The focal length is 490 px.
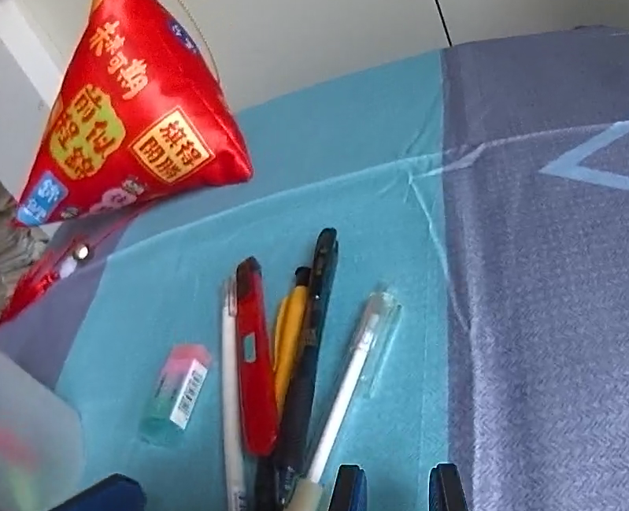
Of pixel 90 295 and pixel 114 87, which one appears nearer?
pixel 114 87

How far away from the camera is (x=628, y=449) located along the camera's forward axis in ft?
0.36

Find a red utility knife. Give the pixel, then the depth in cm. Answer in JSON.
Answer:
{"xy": [256, 358], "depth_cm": 18.9}

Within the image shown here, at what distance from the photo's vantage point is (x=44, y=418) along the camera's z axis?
0.674 ft

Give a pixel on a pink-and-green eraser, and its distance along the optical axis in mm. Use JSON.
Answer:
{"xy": [176, 394], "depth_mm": 200}

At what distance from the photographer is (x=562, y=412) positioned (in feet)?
0.42

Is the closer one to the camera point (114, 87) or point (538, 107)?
point (538, 107)

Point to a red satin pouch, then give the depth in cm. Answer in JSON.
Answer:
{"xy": [135, 115], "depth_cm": 31.1}

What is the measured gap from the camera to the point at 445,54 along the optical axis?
1.170 feet

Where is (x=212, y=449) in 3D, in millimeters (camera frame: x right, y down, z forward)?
(-43, 76, 183)

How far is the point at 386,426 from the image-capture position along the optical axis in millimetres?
156

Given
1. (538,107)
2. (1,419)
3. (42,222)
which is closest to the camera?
(1,419)

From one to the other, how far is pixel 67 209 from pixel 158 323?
0.17 metres

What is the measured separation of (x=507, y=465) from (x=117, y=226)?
35.5 cm

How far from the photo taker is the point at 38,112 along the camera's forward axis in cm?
64.7

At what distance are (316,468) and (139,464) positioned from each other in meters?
0.10

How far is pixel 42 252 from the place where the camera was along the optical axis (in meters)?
0.46

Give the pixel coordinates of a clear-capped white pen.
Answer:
(352,366)

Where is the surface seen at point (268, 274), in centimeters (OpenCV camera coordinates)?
(-2.3, 0.9, 24.4)

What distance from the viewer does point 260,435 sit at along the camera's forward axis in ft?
0.53

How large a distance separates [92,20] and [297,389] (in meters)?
0.31
